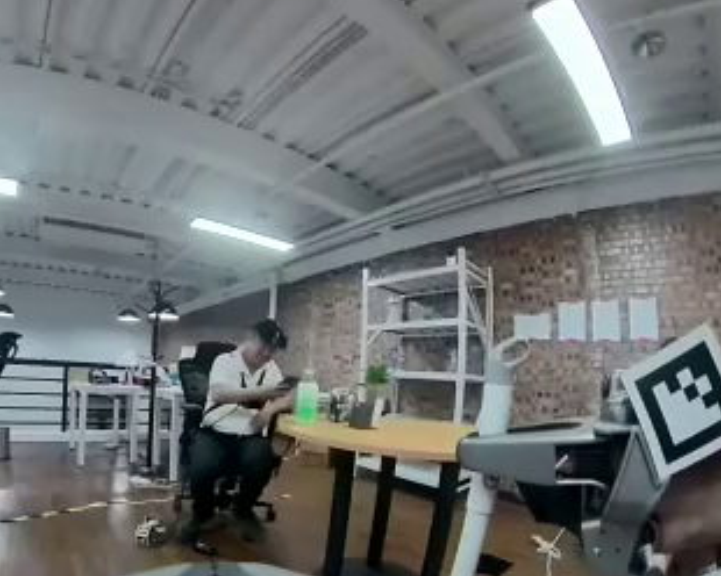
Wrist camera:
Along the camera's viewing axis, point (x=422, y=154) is 208.7 in out.
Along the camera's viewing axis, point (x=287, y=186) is 189.4 in out.
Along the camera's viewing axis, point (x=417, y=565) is 87.8 in out.
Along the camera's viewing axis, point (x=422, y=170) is 224.6 in out.
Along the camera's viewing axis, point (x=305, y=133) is 183.2 in out.
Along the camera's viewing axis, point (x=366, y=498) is 145.8 in out.
